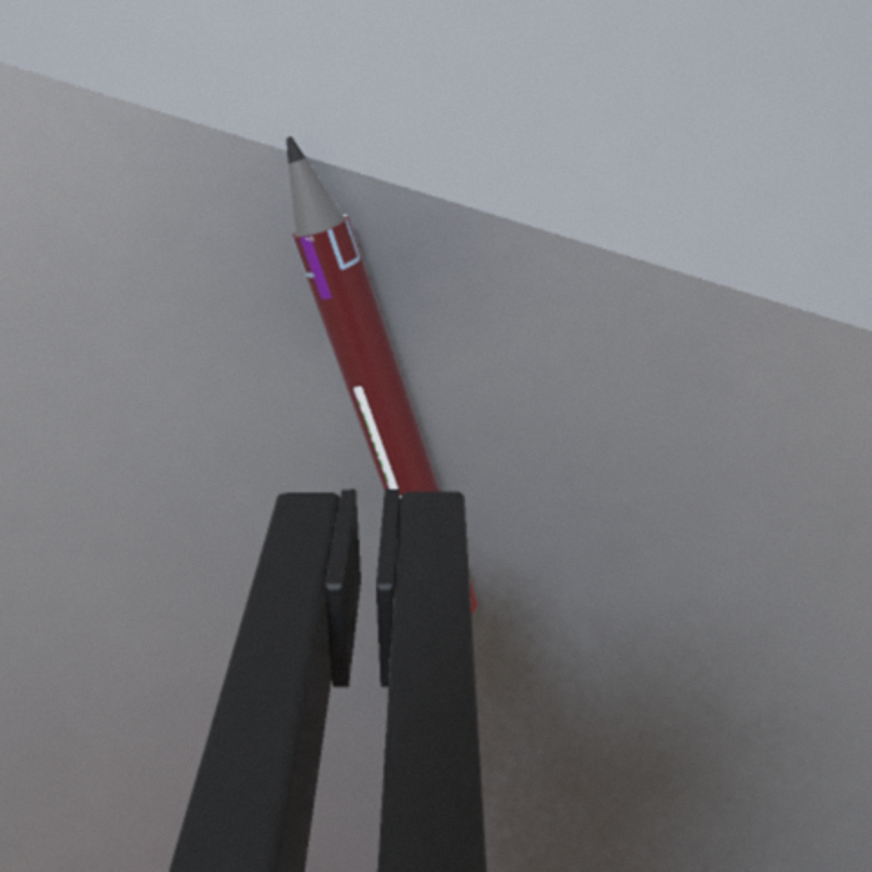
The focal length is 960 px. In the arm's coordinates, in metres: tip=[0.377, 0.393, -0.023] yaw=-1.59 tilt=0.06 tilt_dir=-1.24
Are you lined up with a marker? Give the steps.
Marker: pixel (356, 333)
Going straight down, the gripper lands at: (373, 390)
Gap right in the image ≈ -0.003 m
Gap up in the image ≈ 0.012 m
Image right, in the arm's axes = (cos(yaw), sin(yaw)) = (cos(-1.59), sin(-1.59)) = (-0.019, -1.000)
Image up, in the arm's axes = (-sin(yaw), cos(yaw)) = (1.000, -0.019)
Move = gap right × image right + gap up × image up = -0.003 × (-0.019, -1.000) + 0.012 × (1.000, -0.019) = (0.012, 0.003) m
New position = tip + move = (0.377, 0.393) + (0.012, 0.003) = (0.389, 0.396) m
Distance to move = √(0.012² + 0.003²) = 0.012 m
Lined up (within 0.02 m)? 0.012 < 0.02, so yes
